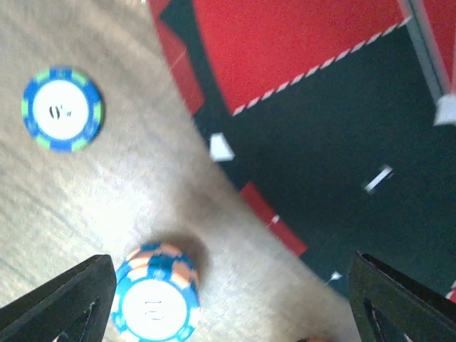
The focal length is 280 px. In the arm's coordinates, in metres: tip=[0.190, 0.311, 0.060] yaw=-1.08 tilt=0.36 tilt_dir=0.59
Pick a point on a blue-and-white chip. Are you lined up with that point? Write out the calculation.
Blue-and-white chip: pixel (155, 304)
Going straight down, the gripper lands at: (234, 232)
Offset right in the image ≈ -0.034 m
Offset up in the image ≈ -0.026 m
Image right, in the arm's axes = (cos(yaw), sin(yaw)) = (cos(-1.08), sin(-1.08)) = (0.471, -0.882)
Image up, in the arm's axes = (-sin(yaw), cos(yaw)) = (0.882, 0.471)
Move = offset right · image right + offset up · image up = -0.034 · (0.471, -0.882) + (-0.026) · (0.882, 0.471) = (-0.039, 0.018) m
New position = tip + move = (0.190, 0.311) + (-0.039, 0.018) = (0.151, 0.329) m
Length of the move = √((-0.039)² + 0.018²) = 0.043 m
Lined up (within 0.02 m)? 0.043 ≥ 0.02, so no
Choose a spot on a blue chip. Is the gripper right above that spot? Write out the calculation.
Blue chip: pixel (62, 105)
Going straight down, the gripper lands at: (234, 232)
Offset right in the image ≈ -0.083 m
Offset up in the image ≈ 0.063 m
Image right, in the arm's axes = (cos(yaw), sin(yaw)) = (cos(-1.08), sin(-1.08)) = (0.471, -0.882)
Image up, in the arm's axes = (-sin(yaw), cos(yaw)) = (0.882, 0.471)
Move = offset right · image right + offset up · image up = -0.083 · (0.471, -0.882) + 0.063 · (0.882, 0.471) = (0.016, 0.103) m
New position = tip + move = (0.190, 0.311) + (0.016, 0.103) = (0.206, 0.414) m
Length of the move = √(0.016² + 0.103²) = 0.104 m
Lined up (within 0.02 m)? 0.104 ≥ 0.02, so no
